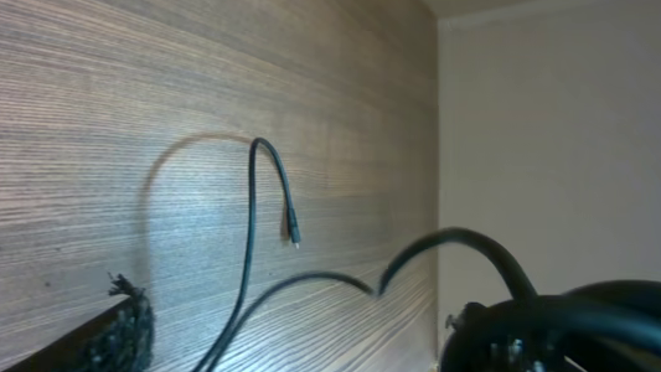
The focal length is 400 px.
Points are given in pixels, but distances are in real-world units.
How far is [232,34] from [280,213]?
0.196 m

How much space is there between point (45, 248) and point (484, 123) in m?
0.829

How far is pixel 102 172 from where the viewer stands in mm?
277

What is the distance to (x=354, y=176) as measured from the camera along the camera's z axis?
59.1 centimetres

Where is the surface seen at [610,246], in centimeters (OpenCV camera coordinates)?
(51.9, 11.1, 77.0)

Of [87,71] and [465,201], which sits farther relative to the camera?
[465,201]

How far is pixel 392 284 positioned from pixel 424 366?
27.1cm

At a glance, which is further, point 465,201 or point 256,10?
point 465,201

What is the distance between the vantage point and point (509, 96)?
2.796ft

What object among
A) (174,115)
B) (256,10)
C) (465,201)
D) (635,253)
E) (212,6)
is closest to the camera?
(174,115)

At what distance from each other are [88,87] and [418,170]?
0.646 metres

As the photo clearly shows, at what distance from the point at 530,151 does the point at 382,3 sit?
16.90 inches

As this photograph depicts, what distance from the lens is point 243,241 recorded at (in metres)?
0.402

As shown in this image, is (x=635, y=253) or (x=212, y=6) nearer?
(x=212, y=6)

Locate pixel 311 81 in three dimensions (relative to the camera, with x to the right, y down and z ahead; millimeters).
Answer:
(-24, -131, 497)

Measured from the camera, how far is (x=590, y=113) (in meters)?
0.782

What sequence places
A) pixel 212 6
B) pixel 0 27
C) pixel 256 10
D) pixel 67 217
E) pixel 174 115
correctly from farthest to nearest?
pixel 256 10
pixel 212 6
pixel 174 115
pixel 67 217
pixel 0 27

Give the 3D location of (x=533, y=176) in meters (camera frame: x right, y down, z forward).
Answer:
(0.409, -0.019, 0.831)

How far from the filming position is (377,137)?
658 mm

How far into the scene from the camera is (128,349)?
3.17 inches

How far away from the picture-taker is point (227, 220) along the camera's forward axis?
38.1cm

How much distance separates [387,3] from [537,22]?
1.153 feet

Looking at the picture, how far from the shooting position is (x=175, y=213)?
33.1 centimetres
